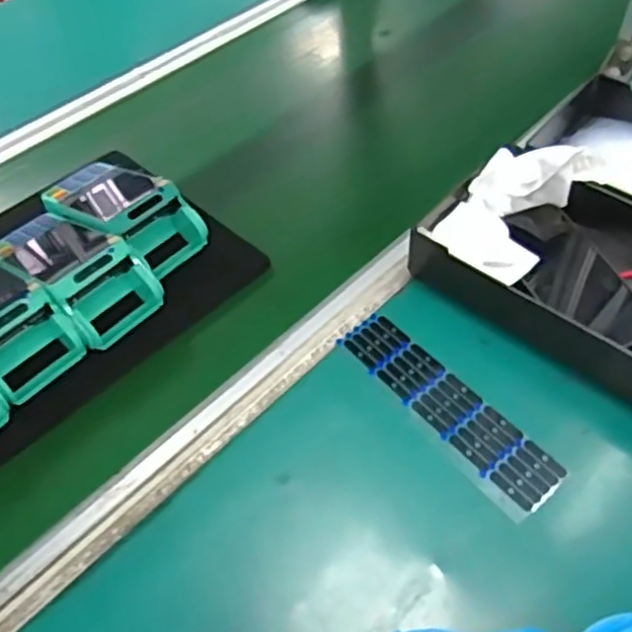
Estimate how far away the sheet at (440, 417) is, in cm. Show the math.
Edges: (352, 329), (547, 499)
Real size ~ 20.2 cm
Size in pixels = sqrt((547 - 352)**2 + (499 - 329)**2) = 259 px
Focal length ~ 670 px
Depth = focal length * real size / size in pixels = 670 * 20.2 / 259 = 52.3 cm
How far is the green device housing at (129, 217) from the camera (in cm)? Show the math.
Edges: (71, 173), (200, 251)
Real size ~ 14.2 cm
Size in pixels = sqrt((200 - 71)**2 + (251 - 173)**2) = 151 px
Depth = focal length * real size / size in pixels = 670 * 14.2 / 151 = 63.0 cm
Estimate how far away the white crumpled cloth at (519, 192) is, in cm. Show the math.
Edges: (570, 146), (470, 266)
Real size ~ 14.2 cm
Size in pixels = sqrt((570 - 470)**2 + (266 - 146)**2) = 156 px
Depth = focal length * real size / size in pixels = 670 * 14.2 / 156 = 61.0 cm
